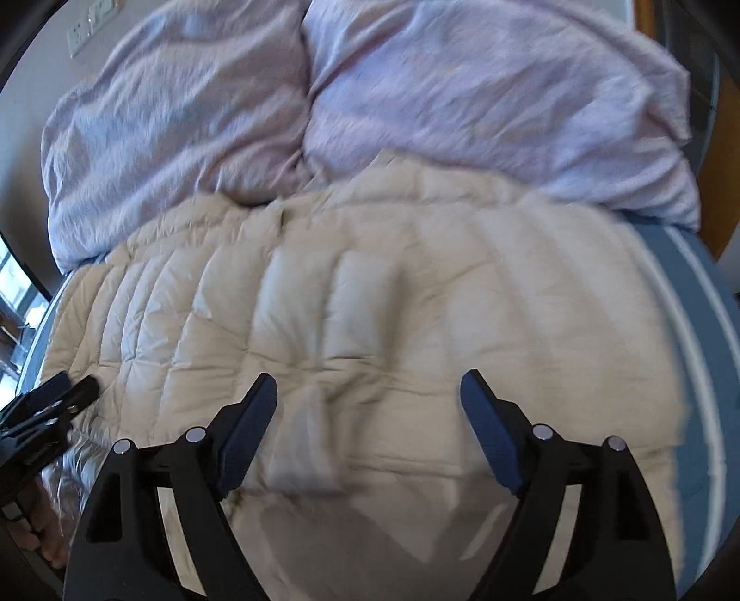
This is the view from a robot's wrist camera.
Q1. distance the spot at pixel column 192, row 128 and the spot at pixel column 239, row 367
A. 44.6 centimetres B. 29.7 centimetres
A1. B

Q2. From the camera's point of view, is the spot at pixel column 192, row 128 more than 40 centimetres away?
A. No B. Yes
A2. A

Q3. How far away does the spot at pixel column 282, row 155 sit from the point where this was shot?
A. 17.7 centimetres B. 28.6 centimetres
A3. B

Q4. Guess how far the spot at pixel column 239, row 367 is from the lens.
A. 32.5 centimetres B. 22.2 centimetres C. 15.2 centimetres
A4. C

